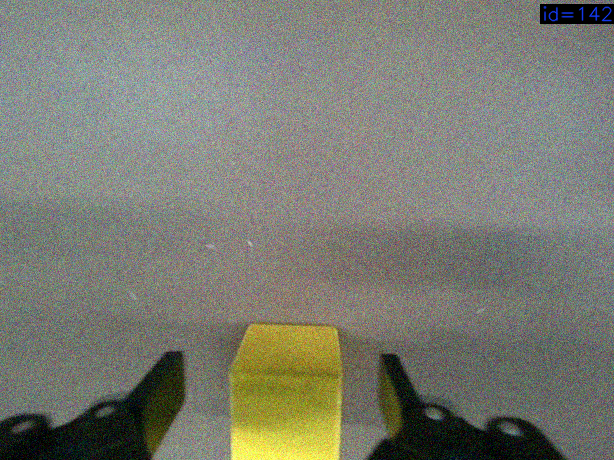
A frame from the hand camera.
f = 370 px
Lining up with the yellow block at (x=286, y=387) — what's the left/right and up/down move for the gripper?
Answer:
0.1cm right / 0.5cm down
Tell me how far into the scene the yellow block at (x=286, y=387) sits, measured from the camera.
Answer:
15.6cm
